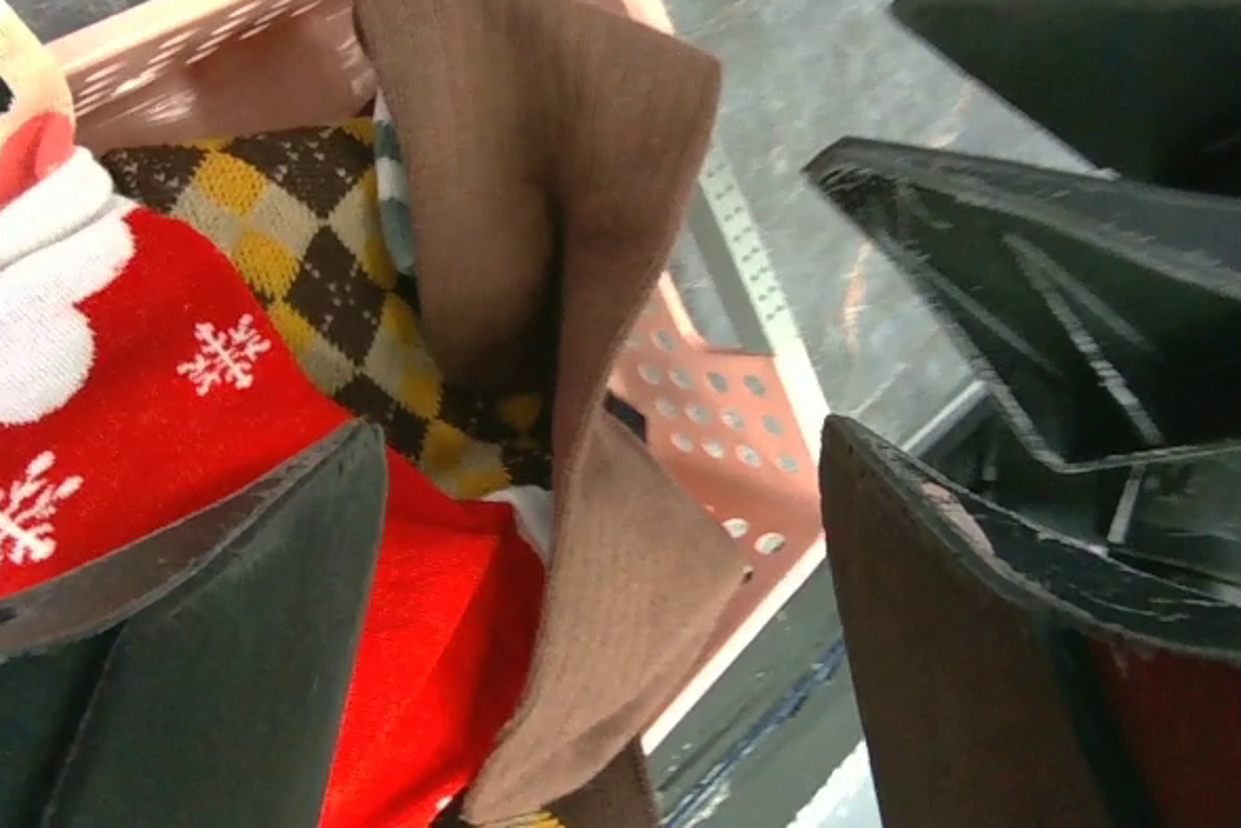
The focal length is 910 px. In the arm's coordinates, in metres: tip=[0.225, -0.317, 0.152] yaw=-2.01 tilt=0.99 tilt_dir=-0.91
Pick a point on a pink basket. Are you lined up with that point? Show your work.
Pink basket: at (232, 70)
Going straight down, the gripper lands at: (427, 397)
Error right in the image ~ -0.026 m
Error up in the image ~ 0.083 m
Image right, in the arm's axes = (cos(yaw), sin(yaw)) = (cos(-2.01), sin(-2.01)) = (-0.425, -0.905)
Image up, in the arm's axes = (-sin(yaw), cos(yaw)) = (0.905, -0.425)
Move = error right * image right + error up * image up = -0.026 * (-0.425, -0.905) + 0.083 * (0.905, -0.425) = (0.086, -0.012) m
New position = tip + move = (0.225, -0.317) + (0.086, -0.012) = (0.311, -0.329) m
Distance to move = sqrt(0.086**2 + (-0.012)**2) = 0.087 m
Lined up (within 0.02 m)? 0.087 >= 0.02, so no
